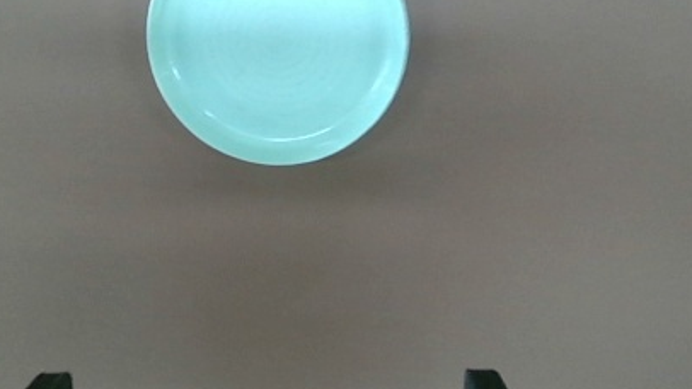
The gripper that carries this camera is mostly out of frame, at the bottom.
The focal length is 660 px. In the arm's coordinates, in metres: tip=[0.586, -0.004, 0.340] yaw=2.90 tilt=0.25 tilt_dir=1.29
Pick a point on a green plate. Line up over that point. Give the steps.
Green plate: pixel (280, 36)
Where the gripper would land: (300, 66)
Offset right in the image ≈ -0.014 m
Offset up in the image ≈ 0.022 m
Image right, in the arm's axes = (cos(yaw), sin(yaw)) = (cos(2.90), sin(2.90)) = (-0.971, 0.239)
Image up, in the arm's axes = (-sin(yaw), cos(yaw)) = (-0.239, -0.971)
Move = offset right × image right + offset up × image up = -0.014 × (-0.971, 0.239) + 0.022 × (-0.239, -0.971) = (0.008, -0.025) m
New position = tip + move = (0.586, -0.004) + (0.008, -0.025) = (0.594, -0.029) m
Distance to move = √(0.008² + (-0.025)²) = 0.026 m
Lined up before moving (within 0.02 m)? 0.026 ≥ 0.02, so no
